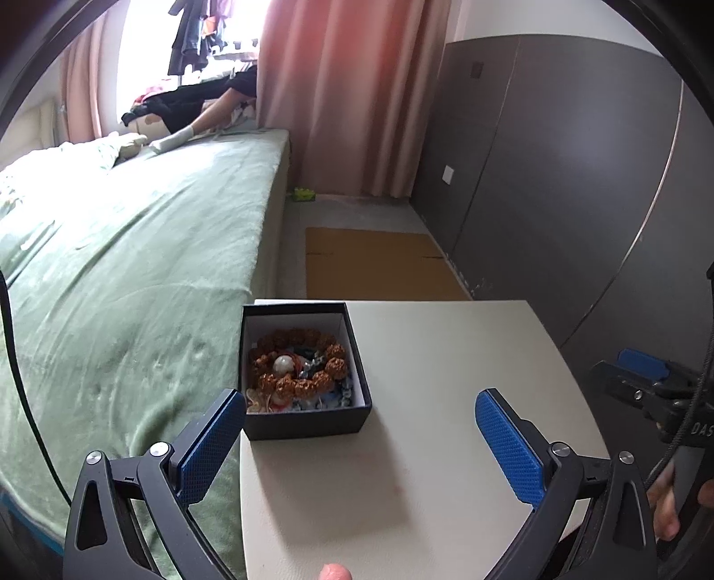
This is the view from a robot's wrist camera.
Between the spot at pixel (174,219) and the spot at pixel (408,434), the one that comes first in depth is the spot at pixel (408,434).
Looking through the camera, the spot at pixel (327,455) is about 21.8 cm away.
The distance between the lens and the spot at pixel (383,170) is 149.0 cm.
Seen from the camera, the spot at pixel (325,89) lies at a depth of 110.5 cm.
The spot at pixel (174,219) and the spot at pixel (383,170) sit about 132.6 cm from each other.
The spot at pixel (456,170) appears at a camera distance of 116.9 cm.
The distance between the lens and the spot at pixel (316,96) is 112.8 cm.
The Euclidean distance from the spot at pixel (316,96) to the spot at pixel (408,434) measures 156.5 cm.
